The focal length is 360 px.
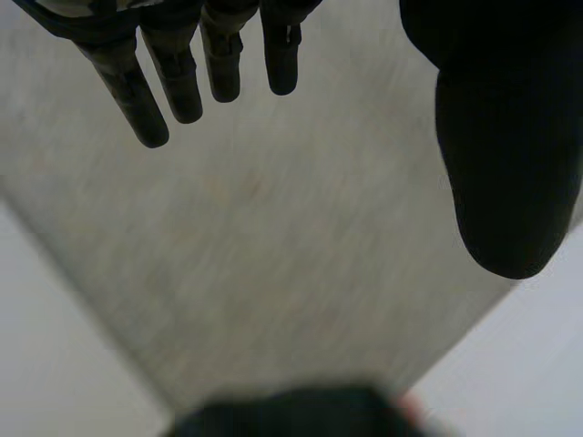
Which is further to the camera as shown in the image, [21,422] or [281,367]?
[281,367]

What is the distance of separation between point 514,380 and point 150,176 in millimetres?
567

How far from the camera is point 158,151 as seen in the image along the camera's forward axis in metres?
0.56

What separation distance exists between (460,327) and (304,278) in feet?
0.88

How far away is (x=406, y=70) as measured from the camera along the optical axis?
62.6 centimetres

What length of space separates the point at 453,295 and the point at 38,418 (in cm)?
60.6

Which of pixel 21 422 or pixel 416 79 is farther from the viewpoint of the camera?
pixel 416 79

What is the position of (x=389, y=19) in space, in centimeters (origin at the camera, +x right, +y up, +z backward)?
(17.3, 36.1, -63.4)

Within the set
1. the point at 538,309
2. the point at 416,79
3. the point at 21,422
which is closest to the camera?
the point at 21,422

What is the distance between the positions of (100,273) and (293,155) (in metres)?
0.35

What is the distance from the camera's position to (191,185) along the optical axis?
1.850ft

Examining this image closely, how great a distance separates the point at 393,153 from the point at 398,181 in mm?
49

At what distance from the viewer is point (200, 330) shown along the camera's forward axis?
54.0 cm

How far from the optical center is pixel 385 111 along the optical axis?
2.009ft

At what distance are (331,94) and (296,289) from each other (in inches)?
13.03

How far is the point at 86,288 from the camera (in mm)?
530

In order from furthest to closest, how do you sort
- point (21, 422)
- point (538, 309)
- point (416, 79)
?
1. point (416, 79)
2. point (538, 309)
3. point (21, 422)

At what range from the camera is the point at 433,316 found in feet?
1.90

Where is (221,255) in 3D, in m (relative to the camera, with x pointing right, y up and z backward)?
(-0.110, -0.053, -0.556)

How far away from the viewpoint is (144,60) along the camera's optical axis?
578mm

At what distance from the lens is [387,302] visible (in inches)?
22.61

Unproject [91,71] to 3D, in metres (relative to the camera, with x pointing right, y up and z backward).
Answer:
(-0.323, 0.242, -0.569)
